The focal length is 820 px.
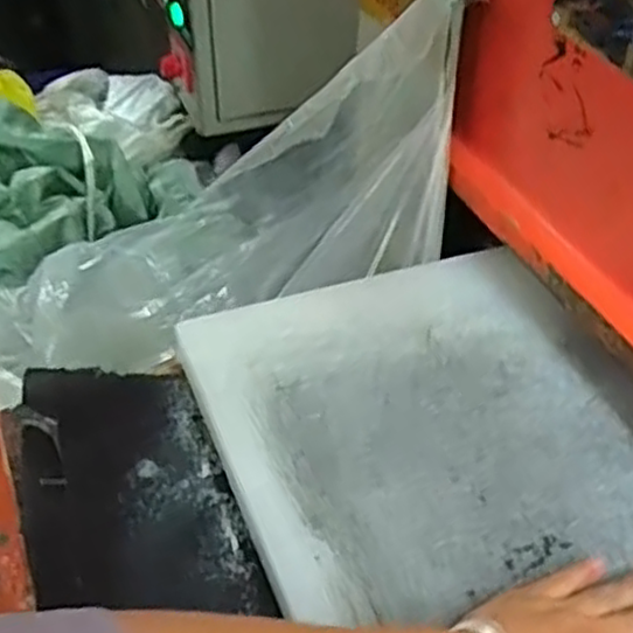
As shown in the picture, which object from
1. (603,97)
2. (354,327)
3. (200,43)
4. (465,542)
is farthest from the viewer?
(200,43)

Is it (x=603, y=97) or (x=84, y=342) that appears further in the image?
(x=84, y=342)

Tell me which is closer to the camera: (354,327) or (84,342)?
(354,327)

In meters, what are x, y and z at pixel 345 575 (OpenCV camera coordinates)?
(0.017, 0.153, 0.479)

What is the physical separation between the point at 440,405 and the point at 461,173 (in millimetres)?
217

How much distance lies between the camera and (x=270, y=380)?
59.7 centimetres

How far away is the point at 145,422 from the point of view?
59.6 cm

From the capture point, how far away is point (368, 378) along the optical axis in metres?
0.596

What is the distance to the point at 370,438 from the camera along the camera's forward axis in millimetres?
551

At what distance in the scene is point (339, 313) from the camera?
2.170ft

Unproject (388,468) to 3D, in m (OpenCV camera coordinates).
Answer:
(0.047, 0.100, 0.535)

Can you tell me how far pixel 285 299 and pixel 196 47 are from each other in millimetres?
573

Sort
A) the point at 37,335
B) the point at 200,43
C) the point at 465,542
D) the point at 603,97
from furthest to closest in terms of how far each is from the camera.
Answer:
1. the point at 200,43
2. the point at 37,335
3. the point at 603,97
4. the point at 465,542

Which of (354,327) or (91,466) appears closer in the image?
(91,466)

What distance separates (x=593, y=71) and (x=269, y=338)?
0.296m

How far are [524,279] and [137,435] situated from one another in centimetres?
33.3

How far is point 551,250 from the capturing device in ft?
1.994

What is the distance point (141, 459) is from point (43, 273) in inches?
13.93

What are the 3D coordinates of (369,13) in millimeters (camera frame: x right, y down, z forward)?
(51, -282, 790)

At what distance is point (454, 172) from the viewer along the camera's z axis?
2.270 ft

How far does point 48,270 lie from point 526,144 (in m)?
0.494

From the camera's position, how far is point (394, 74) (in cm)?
67.3

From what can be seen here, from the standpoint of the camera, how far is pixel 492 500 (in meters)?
0.520
